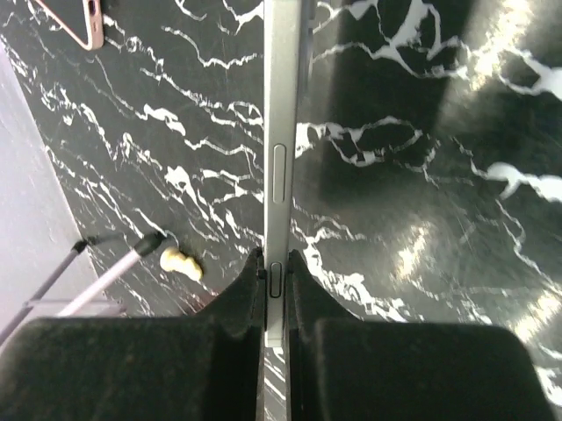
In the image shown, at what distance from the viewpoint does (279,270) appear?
10.9 cm

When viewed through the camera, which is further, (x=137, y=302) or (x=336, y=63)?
(x=137, y=302)

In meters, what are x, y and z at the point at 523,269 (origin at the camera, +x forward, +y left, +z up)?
(0.137, -0.098, -0.022)

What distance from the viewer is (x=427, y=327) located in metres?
0.034

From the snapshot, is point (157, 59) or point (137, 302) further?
point (137, 302)

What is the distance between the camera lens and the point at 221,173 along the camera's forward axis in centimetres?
24.4

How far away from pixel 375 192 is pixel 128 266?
303 mm

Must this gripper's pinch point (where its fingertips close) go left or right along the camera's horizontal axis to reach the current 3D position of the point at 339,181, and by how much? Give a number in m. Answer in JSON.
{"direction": "right", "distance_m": 0.031}

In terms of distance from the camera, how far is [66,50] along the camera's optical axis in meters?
0.320

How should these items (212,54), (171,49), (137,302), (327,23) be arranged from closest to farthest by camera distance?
(327,23) → (212,54) → (171,49) → (137,302)

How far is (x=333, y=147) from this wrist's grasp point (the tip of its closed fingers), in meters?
0.063

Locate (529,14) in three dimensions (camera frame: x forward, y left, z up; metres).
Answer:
(0.102, -0.074, 0.060)

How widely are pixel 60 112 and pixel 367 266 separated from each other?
412 mm

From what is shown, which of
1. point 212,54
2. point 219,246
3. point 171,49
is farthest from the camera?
point 219,246

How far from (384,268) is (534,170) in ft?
0.286

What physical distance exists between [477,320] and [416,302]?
0.029m

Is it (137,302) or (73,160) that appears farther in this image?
(137,302)

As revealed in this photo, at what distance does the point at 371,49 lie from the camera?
136 mm

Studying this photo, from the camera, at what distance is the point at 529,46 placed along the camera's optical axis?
0.344 feet

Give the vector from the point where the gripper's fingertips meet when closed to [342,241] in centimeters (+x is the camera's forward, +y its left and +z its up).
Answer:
(4.9, -3.6, 0.4)

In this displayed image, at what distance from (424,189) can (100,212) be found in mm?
469

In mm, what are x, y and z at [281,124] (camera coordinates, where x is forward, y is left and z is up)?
(79, 0, 21)

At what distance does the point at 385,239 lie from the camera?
0.579 ft

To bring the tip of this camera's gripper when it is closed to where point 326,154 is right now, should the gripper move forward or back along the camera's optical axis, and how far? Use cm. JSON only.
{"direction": "forward", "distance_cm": 2.7}

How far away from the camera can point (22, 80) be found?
17.57 inches

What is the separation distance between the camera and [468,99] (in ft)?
0.402

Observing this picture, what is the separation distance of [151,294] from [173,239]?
195mm
